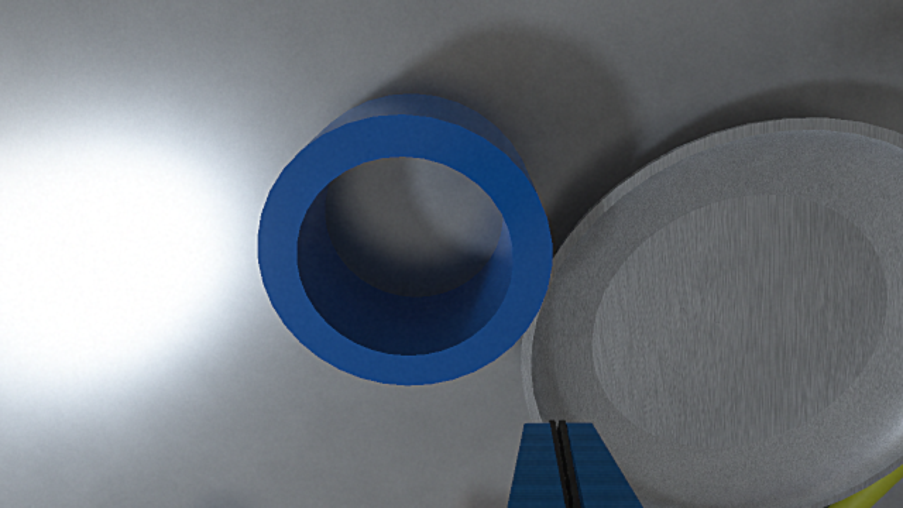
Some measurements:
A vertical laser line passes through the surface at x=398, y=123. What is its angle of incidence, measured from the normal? 0°
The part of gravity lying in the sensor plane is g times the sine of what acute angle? 23°
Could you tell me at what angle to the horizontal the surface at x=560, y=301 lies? 24°
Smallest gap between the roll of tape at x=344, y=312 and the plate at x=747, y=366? 0.4cm
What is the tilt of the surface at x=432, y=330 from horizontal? 90°
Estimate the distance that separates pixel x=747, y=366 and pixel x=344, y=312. 18.8cm
